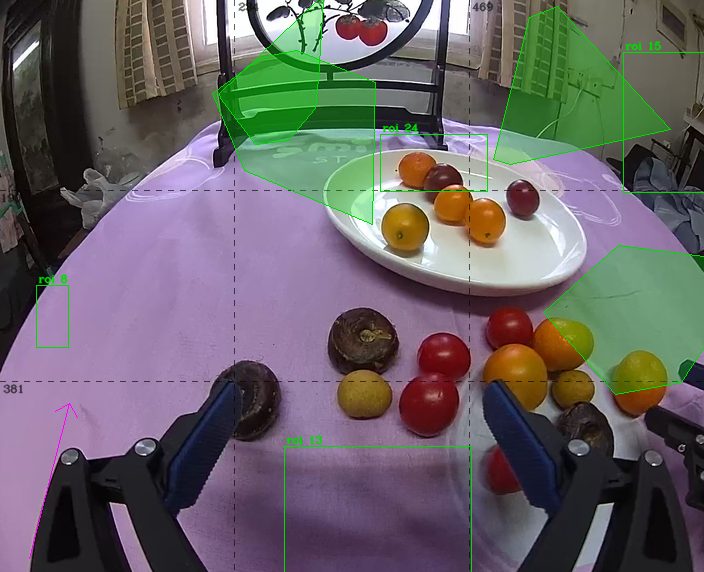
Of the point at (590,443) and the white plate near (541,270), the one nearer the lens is the point at (590,443).
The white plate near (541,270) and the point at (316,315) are 19.3 centimetres apart.
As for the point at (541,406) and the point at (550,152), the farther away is the point at (550,152).
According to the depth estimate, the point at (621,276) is 24.1 centimetres from the camera.
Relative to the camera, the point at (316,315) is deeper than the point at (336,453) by 6.5 centimetres.
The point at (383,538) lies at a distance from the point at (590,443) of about 12.0 centimetres.
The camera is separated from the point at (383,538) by 10.7 centimetres.
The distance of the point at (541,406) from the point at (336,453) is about 12.7 centimetres.
